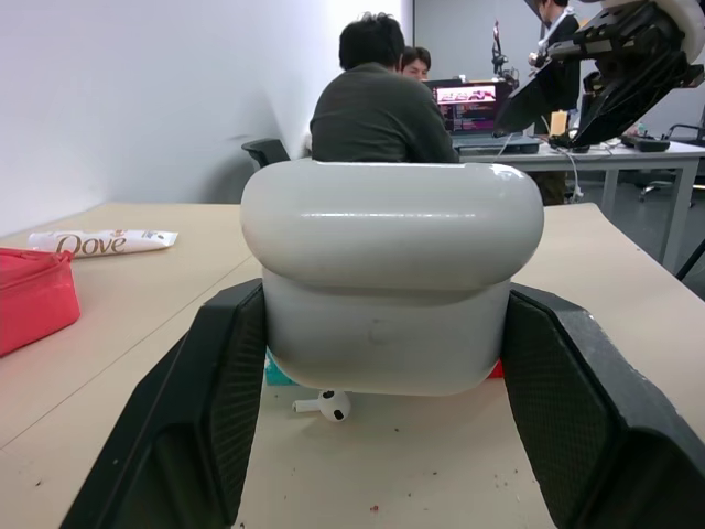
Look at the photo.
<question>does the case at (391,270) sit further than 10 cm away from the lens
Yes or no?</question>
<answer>no</answer>
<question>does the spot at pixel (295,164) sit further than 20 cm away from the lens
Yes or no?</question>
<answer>no</answer>
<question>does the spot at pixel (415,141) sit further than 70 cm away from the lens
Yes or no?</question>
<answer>yes</answer>
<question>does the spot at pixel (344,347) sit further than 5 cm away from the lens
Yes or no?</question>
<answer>yes</answer>
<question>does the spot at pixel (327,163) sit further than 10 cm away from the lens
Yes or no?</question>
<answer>no</answer>
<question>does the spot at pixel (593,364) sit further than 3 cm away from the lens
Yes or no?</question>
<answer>yes</answer>
